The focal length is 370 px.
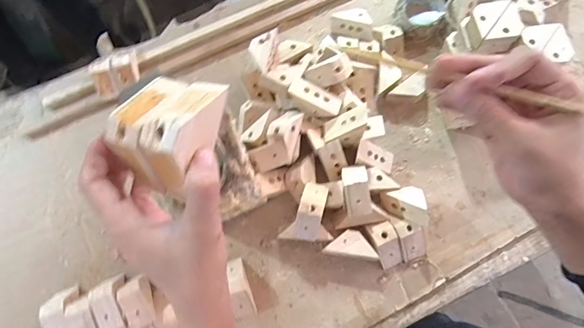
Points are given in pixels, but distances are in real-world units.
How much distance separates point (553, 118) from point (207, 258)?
25.1cm

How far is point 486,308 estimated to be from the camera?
1.339 metres

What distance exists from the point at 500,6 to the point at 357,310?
0.493m

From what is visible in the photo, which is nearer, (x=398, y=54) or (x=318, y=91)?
(x=318, y=91)

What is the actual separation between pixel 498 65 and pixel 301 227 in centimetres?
36.4

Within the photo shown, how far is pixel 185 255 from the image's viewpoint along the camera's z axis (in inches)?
9.50

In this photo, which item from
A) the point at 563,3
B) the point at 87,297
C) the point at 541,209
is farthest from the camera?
the point at 563,3

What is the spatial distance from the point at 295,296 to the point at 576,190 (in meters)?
0.404

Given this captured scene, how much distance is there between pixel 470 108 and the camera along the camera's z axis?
258mm

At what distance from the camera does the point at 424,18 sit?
0.654 meters

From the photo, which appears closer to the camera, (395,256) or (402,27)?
(395,256)

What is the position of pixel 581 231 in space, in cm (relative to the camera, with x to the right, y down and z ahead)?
(21.1, 4.9, 27.0)

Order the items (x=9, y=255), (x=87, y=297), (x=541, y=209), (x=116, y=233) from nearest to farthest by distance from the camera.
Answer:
(x=116, y=233) < (x=541, y=209) < (x=87, y=297) < (x=9, y=255)

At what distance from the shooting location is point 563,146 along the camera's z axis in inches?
9.90

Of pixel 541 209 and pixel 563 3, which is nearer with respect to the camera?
pixel 541 209

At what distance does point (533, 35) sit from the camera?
52.2cm

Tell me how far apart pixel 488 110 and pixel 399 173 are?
14.74 inches

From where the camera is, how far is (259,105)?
1.992ft

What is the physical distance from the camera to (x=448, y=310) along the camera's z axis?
1334mm

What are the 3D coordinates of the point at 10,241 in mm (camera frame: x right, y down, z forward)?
(-472, 130, 622)

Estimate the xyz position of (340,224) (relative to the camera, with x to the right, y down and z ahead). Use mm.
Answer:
(75, 94, 574)

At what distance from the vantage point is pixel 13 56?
1.327 m

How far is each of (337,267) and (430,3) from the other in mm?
501
